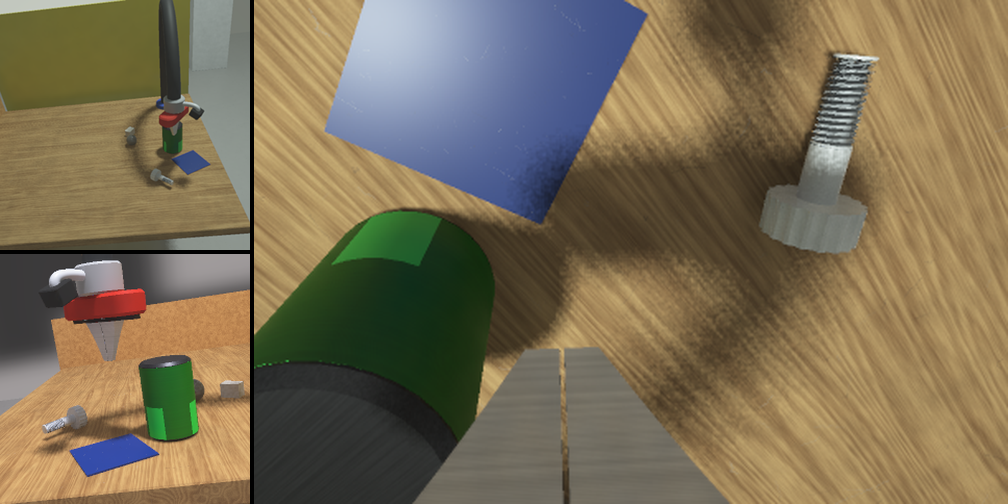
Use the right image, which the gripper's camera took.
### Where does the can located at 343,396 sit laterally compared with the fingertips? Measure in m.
0.051 m to the left.

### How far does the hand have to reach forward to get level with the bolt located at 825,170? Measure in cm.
Around 9.5 cm.

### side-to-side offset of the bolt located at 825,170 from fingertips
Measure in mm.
105 mm to the right.

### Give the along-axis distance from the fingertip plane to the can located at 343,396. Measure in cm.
Around 0.6 cm.

